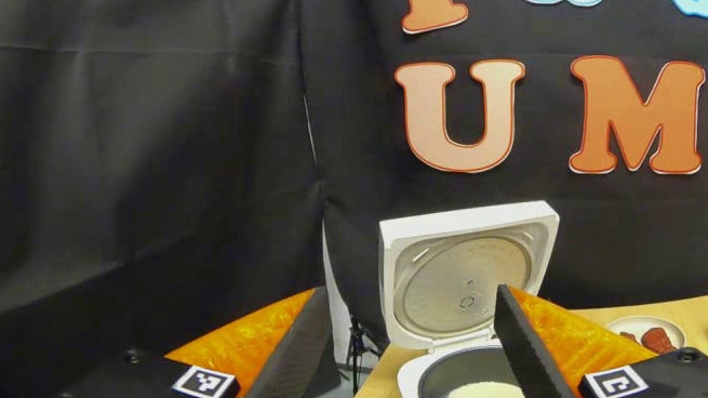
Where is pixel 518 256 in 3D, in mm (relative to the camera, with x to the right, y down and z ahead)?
(201, 89, 393)

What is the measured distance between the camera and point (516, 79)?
698mm

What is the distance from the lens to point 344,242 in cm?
100.9

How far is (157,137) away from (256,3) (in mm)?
506

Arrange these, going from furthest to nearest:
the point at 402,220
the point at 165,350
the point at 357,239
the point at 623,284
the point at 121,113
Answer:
the point at 357,239 → the point at 623,284 → the point at 165,350 → the point at 121,113 → the point at 402,220

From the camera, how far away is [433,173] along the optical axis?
86.5 centimetres

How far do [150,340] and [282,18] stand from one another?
37.52 inches

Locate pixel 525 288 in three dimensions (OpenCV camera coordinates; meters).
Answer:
(0.227, 0.148, 0.420)

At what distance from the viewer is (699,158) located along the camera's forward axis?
19.95 inches

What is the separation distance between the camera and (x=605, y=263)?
684 mm

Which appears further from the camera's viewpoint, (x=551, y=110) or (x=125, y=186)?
(x=551, y=110)

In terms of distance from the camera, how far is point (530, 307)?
12.2cm

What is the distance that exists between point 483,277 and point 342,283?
0.702 metres

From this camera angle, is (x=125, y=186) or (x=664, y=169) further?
(x=664, y=169)

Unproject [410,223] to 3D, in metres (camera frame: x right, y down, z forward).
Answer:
(0.060, 0.031, 0.369)

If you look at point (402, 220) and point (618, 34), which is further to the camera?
point (618, 34)

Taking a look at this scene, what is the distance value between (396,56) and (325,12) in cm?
28.2

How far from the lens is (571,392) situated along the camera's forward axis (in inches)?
2.60

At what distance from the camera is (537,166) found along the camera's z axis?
728mm

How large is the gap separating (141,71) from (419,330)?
660 mm

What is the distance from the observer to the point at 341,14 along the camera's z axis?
0.868m

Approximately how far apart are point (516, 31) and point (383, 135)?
46.8 cm

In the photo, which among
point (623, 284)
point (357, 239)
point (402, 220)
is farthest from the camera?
point (357, 239)
